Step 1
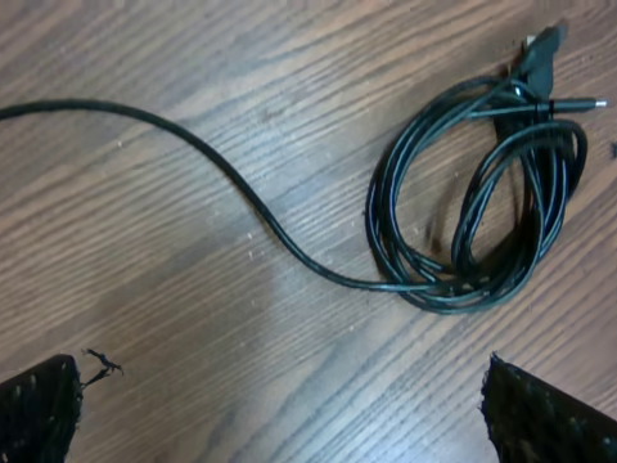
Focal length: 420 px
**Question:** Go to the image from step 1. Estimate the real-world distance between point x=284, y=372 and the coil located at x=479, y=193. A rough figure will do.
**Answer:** 0.14 metres

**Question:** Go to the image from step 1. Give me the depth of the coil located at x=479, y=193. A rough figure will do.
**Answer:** 0.21 metres

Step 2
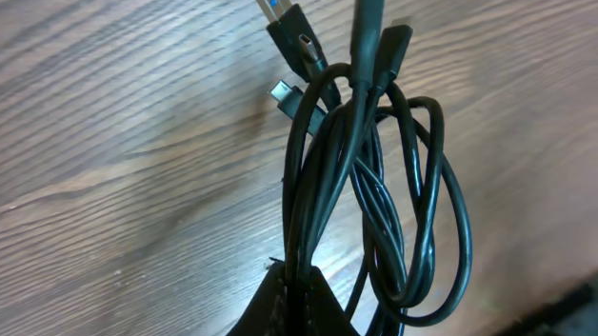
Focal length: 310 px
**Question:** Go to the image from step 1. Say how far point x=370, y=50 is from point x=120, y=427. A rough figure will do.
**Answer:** 0.26 metres

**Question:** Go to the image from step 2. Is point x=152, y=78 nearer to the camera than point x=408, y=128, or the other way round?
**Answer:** Point x=408, y=128

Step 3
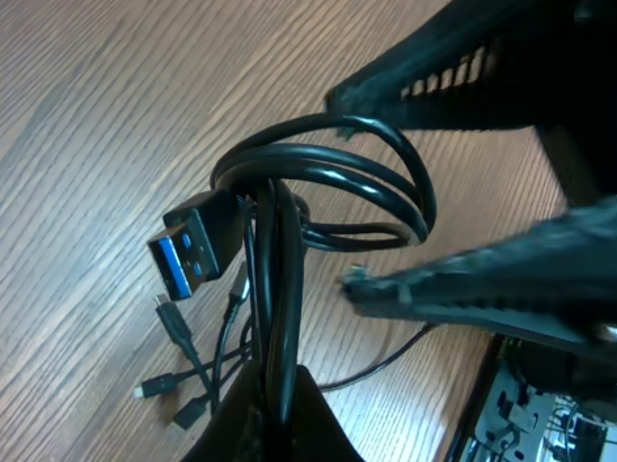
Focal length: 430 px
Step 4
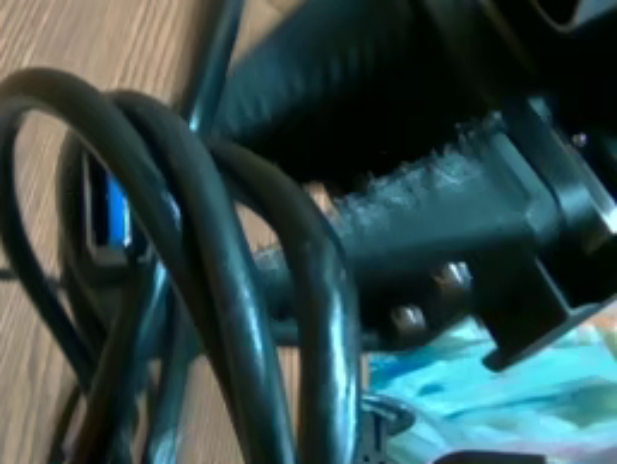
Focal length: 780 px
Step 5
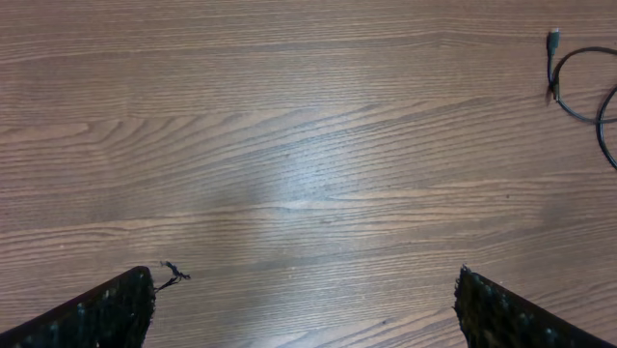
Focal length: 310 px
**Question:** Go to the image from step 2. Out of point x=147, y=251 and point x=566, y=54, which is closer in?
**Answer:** Point x=147, y=251

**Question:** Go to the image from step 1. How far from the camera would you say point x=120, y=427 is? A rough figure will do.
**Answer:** 0.23 metres

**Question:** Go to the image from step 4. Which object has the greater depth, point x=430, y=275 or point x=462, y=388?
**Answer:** Point x=462, y=388

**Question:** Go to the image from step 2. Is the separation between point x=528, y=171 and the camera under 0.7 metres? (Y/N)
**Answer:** Y

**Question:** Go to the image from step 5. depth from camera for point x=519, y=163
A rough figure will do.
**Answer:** 0.45 metres

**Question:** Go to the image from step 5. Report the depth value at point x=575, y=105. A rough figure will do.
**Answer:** 0.47 metres

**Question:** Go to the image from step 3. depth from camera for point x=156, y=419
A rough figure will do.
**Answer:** 0.34 metres

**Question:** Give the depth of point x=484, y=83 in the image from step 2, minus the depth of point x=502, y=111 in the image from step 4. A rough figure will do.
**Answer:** 0.15 metres

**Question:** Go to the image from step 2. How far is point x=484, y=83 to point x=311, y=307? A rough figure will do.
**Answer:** 0.32 metres

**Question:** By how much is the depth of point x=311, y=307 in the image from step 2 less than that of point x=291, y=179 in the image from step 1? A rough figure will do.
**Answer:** 0.18 metres

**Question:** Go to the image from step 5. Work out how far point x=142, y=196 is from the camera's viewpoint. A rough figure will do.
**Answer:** 0.38 metres

